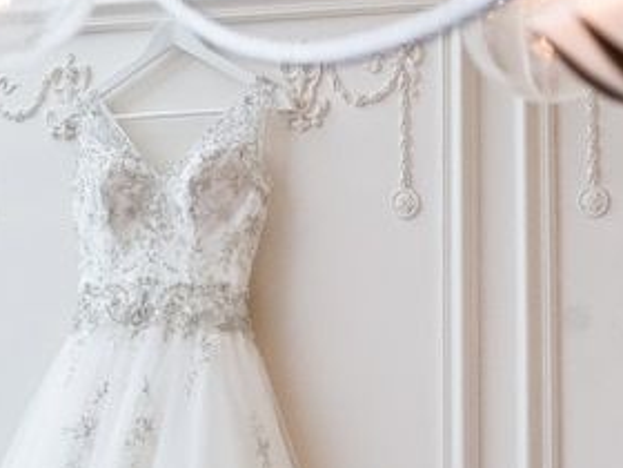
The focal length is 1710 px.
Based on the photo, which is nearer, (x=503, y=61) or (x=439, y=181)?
(x=503, y=61)

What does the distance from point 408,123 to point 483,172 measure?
0.63ft

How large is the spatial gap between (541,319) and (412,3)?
0.72m

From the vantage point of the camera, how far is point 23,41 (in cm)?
134

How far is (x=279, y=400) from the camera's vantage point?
11.8 ft

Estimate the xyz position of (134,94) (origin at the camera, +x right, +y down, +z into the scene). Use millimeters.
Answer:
(-390, -307, 3788)

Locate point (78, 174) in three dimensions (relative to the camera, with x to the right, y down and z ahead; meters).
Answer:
(-0.50, -0.13, 3.72)

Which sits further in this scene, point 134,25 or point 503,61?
point 134,25

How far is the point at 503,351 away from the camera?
346 cm

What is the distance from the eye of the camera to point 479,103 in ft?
11.6

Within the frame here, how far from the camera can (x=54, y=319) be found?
3812 millimetres

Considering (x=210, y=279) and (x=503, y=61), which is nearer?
(x=503, y=61)

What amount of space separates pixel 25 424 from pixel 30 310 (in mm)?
308

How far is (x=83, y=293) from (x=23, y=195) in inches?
13.6

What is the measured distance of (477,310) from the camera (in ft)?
11.4

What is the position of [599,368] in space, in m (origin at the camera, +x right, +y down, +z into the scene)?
(0.57, 0.27, 3.39)

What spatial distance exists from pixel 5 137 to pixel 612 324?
4.75 feet

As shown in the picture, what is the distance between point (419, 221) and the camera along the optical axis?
11.6 feet

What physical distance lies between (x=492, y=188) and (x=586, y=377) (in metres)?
0.43

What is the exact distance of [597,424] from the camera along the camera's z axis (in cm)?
339

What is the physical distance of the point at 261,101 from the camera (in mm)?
3635
